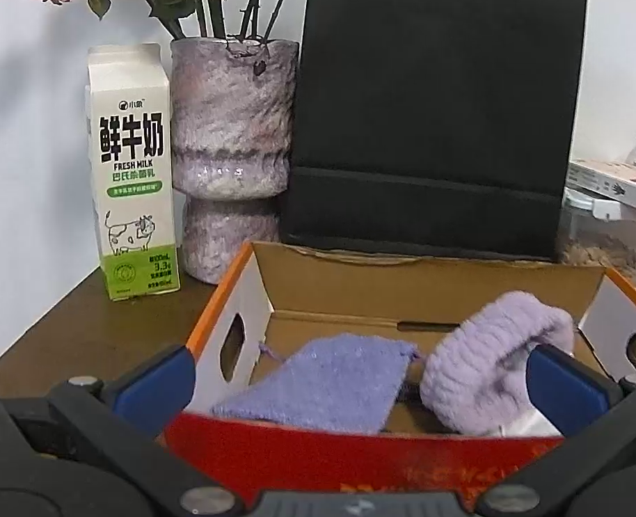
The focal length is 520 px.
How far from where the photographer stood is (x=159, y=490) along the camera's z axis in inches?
2.56

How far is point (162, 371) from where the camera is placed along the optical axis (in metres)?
0.124

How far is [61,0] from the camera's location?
13.15 inches

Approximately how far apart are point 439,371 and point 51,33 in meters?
0.593

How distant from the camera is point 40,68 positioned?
568 mm

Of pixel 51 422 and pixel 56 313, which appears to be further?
pixel 56 313

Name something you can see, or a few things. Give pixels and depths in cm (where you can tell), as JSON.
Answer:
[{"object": "fluffy lavender fleece band", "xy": [493, 359]}, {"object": "flat lilac knitted pouch", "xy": [322, 380], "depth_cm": 33.1}]

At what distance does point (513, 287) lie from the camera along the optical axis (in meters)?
0.432

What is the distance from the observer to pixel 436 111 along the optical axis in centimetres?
43.2

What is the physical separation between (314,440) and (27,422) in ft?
0.525

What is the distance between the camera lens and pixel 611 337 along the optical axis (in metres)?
0.389

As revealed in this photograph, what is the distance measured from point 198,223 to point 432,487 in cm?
34.7

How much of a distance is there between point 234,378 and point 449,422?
0.140 metres

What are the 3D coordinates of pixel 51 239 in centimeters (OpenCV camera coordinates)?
(-37.1, -2.1, 65.5)

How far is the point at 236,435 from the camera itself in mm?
231

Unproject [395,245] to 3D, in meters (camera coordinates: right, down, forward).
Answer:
(0.071, -0.011, 0.474)

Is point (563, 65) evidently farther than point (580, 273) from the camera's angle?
No

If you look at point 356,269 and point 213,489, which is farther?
point 356,269
